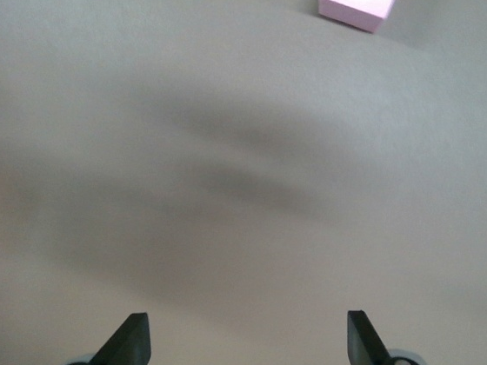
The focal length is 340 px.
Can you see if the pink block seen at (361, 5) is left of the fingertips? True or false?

false

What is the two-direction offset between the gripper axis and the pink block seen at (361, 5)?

right by 8.7 cm and up by 20.1 cm

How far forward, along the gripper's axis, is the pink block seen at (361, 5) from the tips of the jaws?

about 13.7 cm

